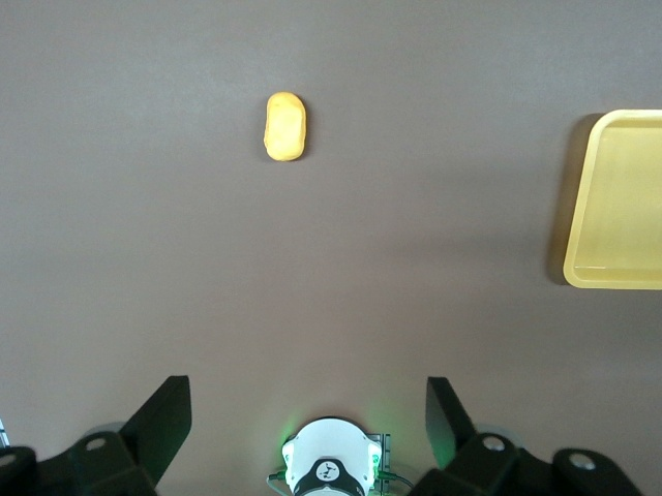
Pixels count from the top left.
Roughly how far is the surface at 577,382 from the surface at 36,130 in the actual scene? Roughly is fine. 97 centimetres
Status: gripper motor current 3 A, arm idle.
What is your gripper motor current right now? My gripper motor current is 3 A.
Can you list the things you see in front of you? I see a small yellow oblong object, a pale yellow tray, a white rounded device with green lights, and two black gripper fingers on a grey surface.
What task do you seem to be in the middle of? I seem to be getting ready to pick up a small object, perhaps to put it in a container.
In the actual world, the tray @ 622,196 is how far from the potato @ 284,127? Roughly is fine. 50 centimetres
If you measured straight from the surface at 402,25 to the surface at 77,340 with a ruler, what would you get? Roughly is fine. 75 centimetres
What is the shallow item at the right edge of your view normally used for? Holding or carrying things
